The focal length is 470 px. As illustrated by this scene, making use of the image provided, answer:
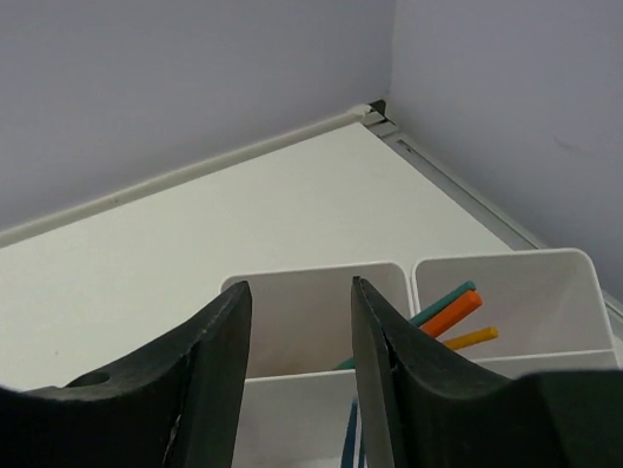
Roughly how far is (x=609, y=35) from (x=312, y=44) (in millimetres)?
294

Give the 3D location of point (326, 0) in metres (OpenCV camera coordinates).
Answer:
(0.017, -0.252, 0.498)

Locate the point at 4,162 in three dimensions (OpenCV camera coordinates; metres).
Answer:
(-0.291, -0.068, 0.438)

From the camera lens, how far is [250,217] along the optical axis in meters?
0.461

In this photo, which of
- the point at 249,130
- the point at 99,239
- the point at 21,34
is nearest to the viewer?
the point at 21,34

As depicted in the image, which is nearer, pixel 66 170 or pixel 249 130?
pixel 66 170

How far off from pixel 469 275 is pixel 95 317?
0.299m

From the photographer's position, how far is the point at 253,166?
0.519m

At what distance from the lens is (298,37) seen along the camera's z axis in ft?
1.671

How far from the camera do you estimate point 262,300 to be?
24.3 cm

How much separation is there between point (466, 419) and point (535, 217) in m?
0.472

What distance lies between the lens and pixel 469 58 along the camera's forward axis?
471 mm

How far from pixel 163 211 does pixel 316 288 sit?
0.281 m

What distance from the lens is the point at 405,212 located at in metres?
0.460

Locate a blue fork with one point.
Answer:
(351,465)

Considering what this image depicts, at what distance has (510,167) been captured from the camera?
47.2 cm

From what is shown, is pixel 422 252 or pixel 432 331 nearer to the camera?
pixel 432 331

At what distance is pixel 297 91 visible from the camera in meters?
0.553
